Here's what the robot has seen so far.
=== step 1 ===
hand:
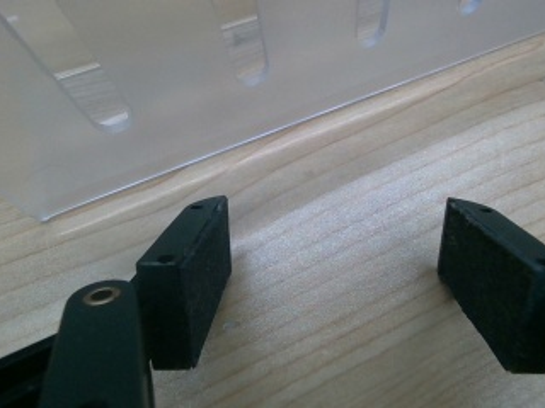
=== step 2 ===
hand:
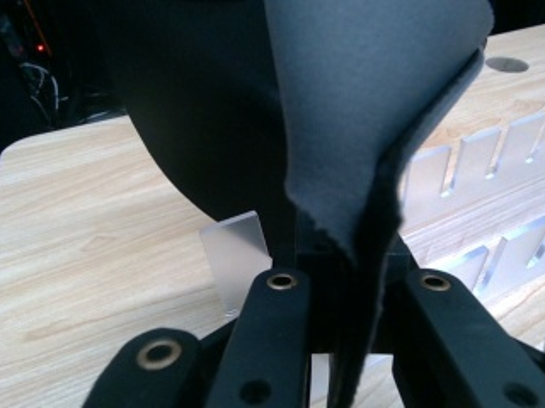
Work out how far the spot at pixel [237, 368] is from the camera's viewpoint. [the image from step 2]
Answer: 5.4cm.
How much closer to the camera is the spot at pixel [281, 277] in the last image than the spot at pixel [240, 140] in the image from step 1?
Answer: 8.6cm.
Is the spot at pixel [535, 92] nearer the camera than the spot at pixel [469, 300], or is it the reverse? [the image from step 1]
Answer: The spot at pixel [469, 300].
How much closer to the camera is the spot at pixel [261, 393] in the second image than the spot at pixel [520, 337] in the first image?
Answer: 2.0cm.
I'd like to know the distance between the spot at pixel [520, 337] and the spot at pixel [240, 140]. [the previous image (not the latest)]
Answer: 12.6cm.
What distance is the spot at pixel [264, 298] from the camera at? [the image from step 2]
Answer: 7.1cm.
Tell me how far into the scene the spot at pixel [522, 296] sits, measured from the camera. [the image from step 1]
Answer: 7.0cm.
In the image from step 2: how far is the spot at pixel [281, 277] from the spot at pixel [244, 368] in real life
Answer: 2.7cm.
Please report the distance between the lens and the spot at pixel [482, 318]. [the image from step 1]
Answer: 8.4cm.
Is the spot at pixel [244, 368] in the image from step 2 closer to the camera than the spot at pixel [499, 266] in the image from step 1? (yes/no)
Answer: Yes.
